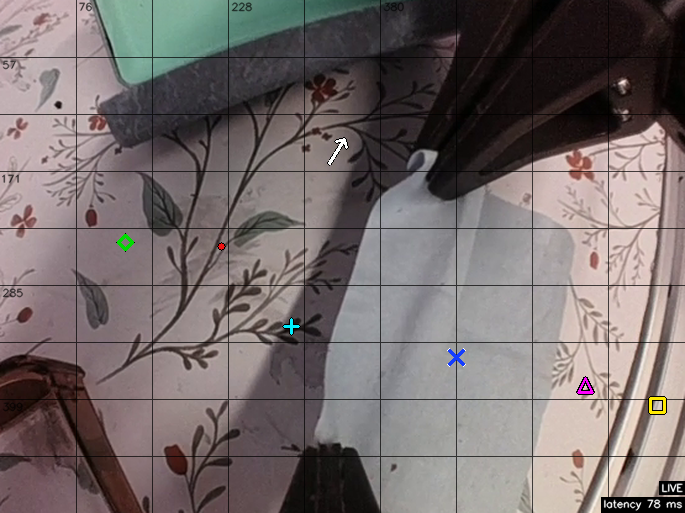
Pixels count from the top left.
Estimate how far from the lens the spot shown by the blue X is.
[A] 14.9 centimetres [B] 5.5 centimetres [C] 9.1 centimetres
A
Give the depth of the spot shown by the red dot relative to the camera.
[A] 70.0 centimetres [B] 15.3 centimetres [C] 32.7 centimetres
B
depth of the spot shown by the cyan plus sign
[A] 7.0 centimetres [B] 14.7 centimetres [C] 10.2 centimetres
B
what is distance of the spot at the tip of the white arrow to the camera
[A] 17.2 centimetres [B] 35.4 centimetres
A
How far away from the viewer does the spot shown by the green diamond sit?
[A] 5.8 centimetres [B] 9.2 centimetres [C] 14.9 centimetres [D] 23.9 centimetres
C
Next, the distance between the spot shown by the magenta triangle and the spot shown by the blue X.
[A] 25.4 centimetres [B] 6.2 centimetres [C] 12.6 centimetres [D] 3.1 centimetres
B
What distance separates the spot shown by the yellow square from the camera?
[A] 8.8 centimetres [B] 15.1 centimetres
B
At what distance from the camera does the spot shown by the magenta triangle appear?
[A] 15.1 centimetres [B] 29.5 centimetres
A
